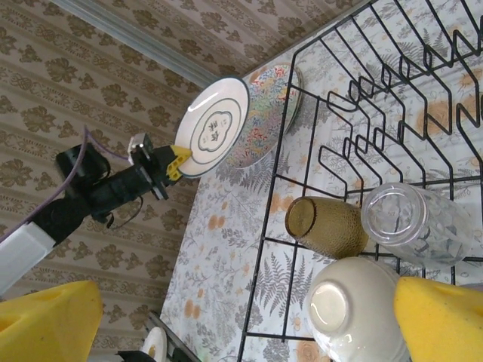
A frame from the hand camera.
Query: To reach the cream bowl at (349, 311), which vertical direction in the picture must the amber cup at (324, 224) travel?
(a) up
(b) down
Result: b
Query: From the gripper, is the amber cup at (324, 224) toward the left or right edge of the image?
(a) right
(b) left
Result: a
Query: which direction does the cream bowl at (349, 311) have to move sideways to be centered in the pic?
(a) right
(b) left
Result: b
